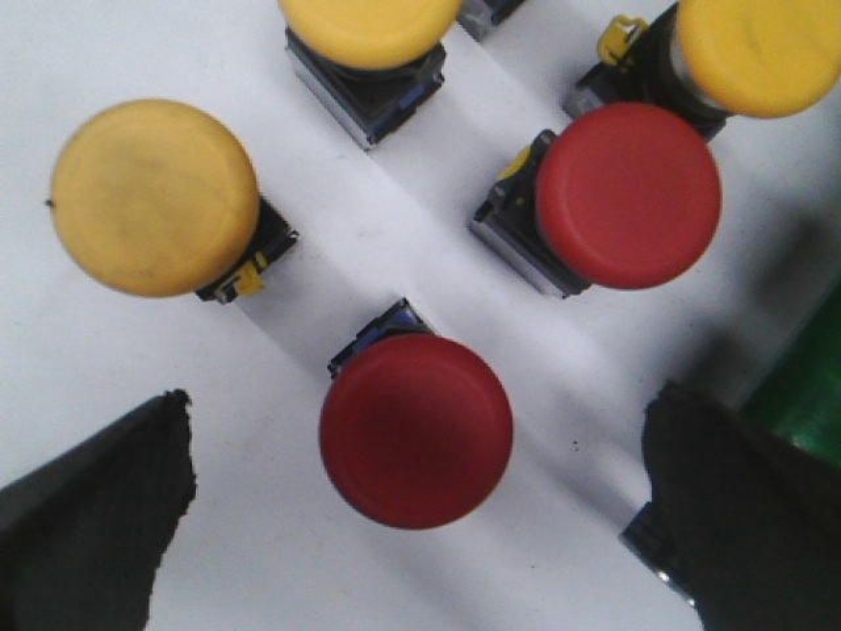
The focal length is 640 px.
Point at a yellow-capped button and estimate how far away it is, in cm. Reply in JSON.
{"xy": [360, 33], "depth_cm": 12.5}
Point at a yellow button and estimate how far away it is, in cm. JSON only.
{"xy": [155, 197], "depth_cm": 12.2}
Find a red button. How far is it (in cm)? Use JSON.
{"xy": [415, 414], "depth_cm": 12.5}
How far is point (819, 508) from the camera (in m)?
0.067
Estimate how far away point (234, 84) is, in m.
0.196
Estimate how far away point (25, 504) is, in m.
0.066
